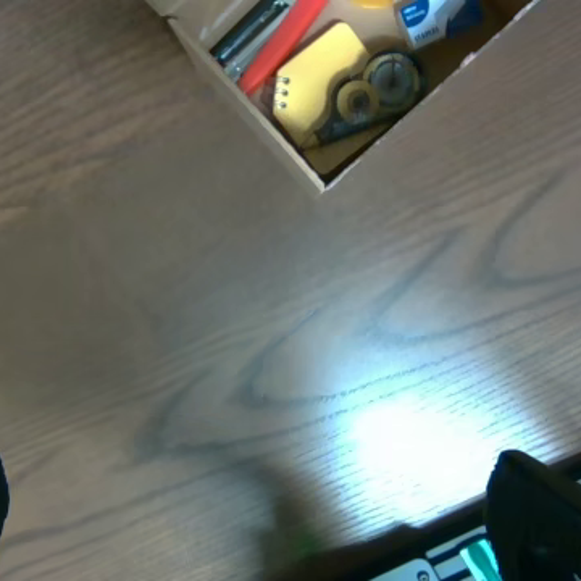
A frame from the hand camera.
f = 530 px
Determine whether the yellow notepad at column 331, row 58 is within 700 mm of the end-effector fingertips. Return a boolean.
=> True
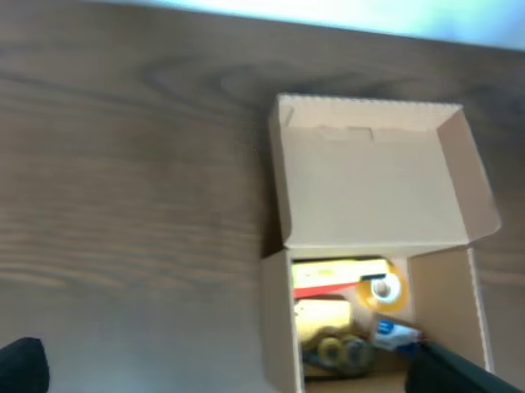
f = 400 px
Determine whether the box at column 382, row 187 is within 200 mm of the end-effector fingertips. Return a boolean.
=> False
